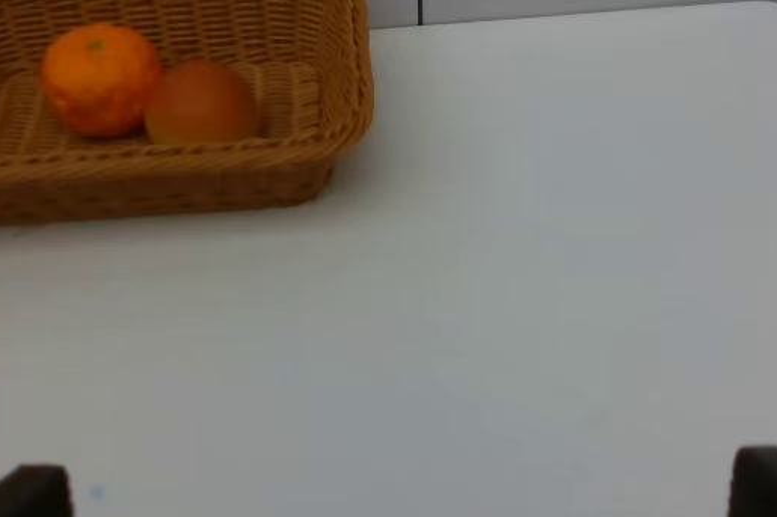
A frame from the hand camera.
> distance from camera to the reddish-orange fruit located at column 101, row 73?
Approx. 54.9 cm.
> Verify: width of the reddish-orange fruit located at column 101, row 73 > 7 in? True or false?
False.
